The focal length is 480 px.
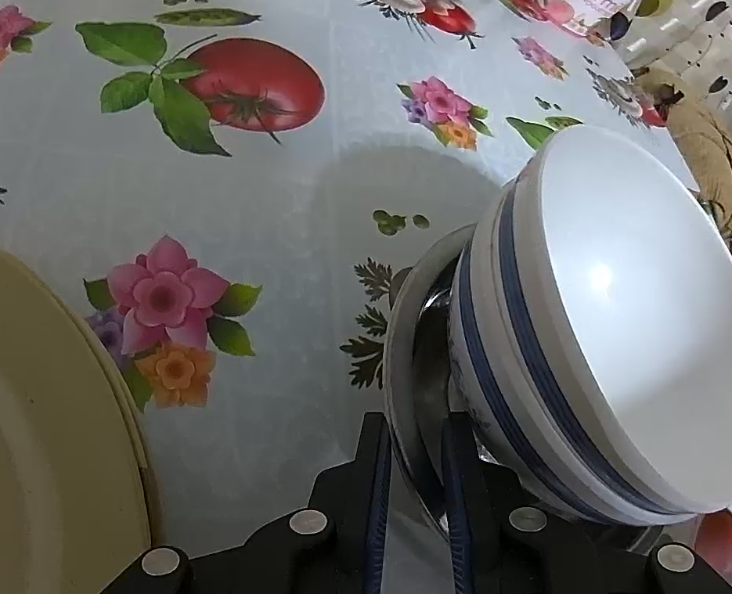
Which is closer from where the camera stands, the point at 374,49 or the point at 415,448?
the point at 415,448

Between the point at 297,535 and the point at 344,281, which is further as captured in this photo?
the point at 344,281

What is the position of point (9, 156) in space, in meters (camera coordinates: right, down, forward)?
(-0.136, -0.053, 0.140)

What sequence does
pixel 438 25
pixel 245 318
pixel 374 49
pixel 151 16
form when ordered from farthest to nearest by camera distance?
pixel 438 25 > pixel 374 49 > pixel 151 16 > pixel 245 318

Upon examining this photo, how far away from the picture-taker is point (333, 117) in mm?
211

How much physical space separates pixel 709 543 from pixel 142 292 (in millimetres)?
296

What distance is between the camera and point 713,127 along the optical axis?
1.849 feet

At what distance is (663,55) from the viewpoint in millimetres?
564

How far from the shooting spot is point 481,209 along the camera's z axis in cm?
22.1

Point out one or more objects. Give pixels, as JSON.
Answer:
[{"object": "steel bowl", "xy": [414, 406]}]

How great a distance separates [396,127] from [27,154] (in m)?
0.17

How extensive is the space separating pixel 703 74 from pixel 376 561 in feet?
3.07

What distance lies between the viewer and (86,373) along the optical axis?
100 millimetres

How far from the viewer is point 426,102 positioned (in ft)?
0.80

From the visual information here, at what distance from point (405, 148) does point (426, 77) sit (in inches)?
2.68

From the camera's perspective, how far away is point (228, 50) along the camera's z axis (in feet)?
0.67

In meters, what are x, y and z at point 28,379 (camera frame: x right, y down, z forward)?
(-0.082, 0.019, 0.095)

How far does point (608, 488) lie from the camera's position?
8.6 cm
